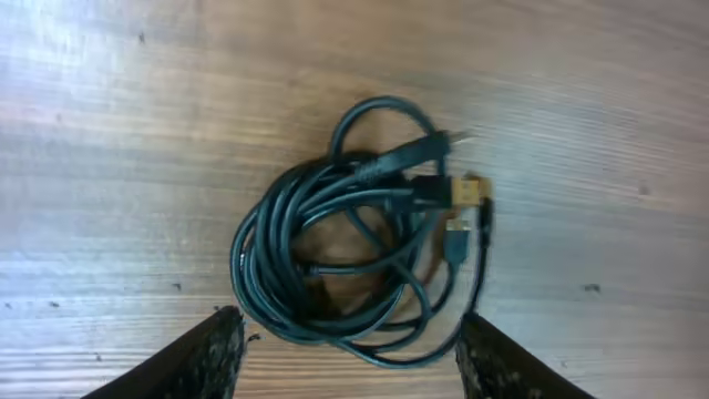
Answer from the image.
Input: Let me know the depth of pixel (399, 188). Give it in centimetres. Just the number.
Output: 17.7
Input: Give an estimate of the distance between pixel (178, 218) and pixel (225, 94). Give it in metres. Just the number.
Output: 0.069
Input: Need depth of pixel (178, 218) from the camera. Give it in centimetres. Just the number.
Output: 18.8
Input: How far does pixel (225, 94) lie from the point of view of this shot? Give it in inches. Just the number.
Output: 6.8
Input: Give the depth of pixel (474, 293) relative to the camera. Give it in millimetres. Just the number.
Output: 249
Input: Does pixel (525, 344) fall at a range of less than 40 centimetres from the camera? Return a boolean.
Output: True
